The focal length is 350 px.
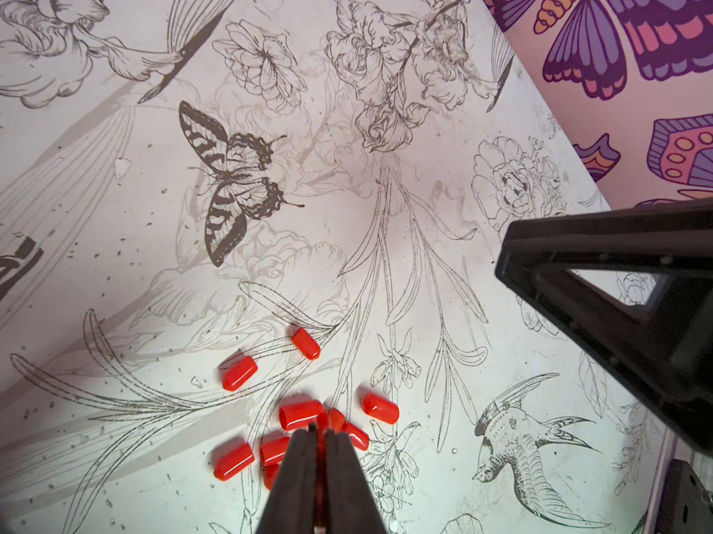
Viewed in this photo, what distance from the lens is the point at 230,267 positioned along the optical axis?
187 millimetres

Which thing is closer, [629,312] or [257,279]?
[629,312]

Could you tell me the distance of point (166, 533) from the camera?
15.1cm

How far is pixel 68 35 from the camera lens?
0.16 meters

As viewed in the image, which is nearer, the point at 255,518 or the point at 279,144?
the point at 255,518

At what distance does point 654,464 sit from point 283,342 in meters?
0.38

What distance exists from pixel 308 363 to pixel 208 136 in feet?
0.45

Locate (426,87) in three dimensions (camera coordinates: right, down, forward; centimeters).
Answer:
(5.9, -14.7, 30.7)

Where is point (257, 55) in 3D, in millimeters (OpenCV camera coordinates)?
(-67, -132, 223)

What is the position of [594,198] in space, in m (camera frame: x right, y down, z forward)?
(0.263, -0.074, 0.418)

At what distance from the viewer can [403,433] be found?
0.740ft

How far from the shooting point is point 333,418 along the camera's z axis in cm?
19.6

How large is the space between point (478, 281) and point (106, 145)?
0.27 metres

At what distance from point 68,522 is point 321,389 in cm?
12.2

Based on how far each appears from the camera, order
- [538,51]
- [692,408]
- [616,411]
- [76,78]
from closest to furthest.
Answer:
[692,408]
[76,78]
[616,411]
[538,51]

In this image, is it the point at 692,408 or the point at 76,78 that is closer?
the point at 692,408

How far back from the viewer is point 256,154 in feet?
0.68

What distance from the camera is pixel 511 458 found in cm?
26.9

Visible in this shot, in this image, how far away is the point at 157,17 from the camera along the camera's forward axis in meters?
0.19

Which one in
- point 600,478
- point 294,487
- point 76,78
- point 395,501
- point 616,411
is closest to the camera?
point 294,487

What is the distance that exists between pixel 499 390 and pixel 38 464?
275 mm

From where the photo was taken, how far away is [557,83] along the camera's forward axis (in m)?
0.44

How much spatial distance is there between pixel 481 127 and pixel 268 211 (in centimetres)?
23.2
